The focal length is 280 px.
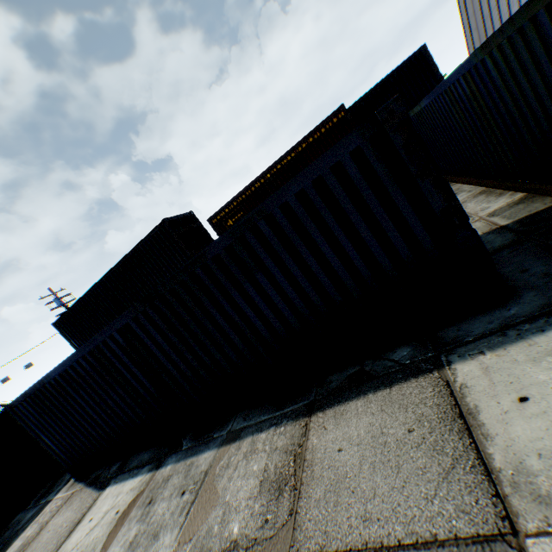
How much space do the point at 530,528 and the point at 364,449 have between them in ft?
4.91

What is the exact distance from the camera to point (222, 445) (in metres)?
5.01

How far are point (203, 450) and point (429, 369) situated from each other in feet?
14.2

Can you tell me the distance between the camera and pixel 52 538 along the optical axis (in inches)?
240

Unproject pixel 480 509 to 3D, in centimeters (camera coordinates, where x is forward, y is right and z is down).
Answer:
(210, 156, 178)

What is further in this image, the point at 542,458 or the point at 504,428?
the point at 504,428

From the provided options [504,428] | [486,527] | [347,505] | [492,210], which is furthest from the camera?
[492,210]

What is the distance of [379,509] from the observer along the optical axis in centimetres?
254

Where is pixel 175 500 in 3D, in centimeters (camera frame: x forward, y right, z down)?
(451, -164, 367)

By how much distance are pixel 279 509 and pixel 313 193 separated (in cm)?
395

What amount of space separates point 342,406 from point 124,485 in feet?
18.2

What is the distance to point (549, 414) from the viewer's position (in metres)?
2.34

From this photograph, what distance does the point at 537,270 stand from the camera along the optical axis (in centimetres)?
383

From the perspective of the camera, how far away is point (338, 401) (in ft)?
13.4

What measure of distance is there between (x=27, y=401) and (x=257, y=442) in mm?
7562

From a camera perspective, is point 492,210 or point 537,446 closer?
point 537,446

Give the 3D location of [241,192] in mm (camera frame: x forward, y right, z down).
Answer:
(20062, -2476, -6050)

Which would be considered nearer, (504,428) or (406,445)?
(504,428)

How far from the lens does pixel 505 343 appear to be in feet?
10.4

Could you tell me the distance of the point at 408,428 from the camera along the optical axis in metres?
3.04

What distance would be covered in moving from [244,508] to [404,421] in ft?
7.56

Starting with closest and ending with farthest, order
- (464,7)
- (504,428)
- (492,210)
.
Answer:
(504,428) < (492,210) < (464,7)

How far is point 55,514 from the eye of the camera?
7.12 m
